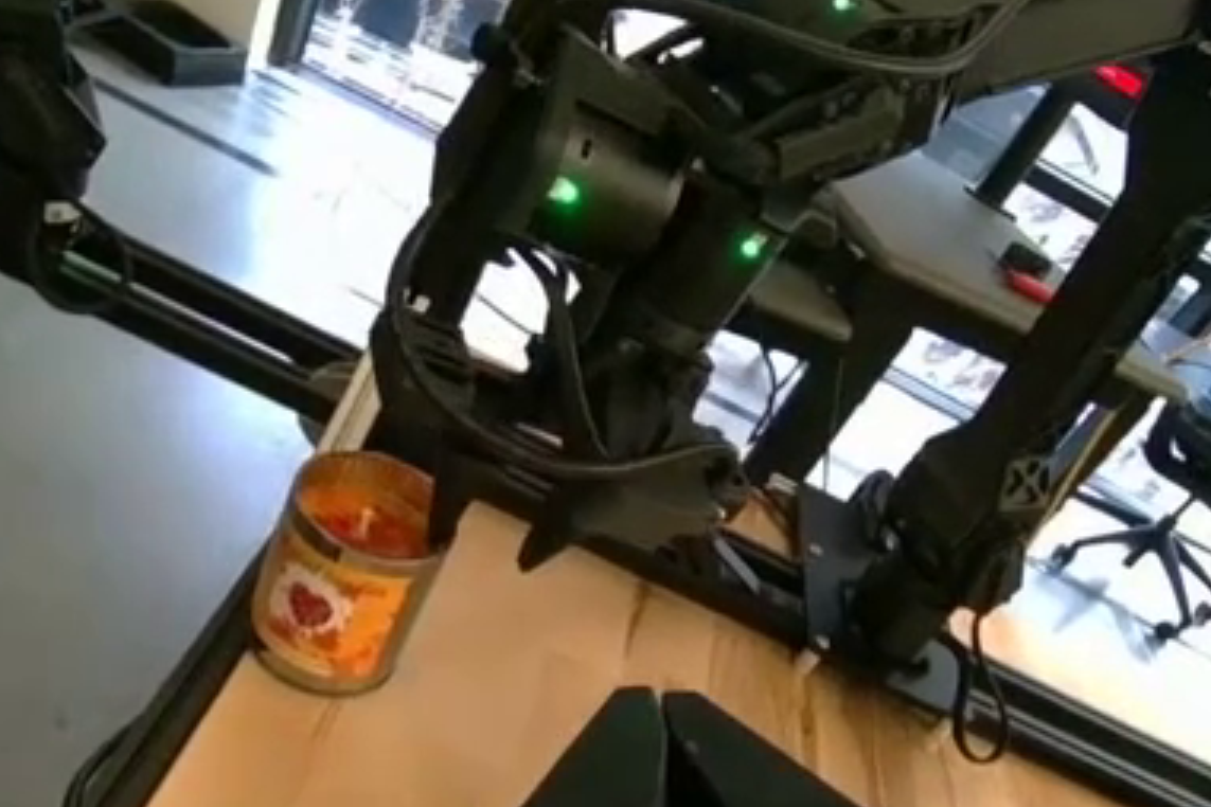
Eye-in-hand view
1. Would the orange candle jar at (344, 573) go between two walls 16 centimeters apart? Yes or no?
yes
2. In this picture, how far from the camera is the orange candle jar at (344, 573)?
approximately 17.3 inches
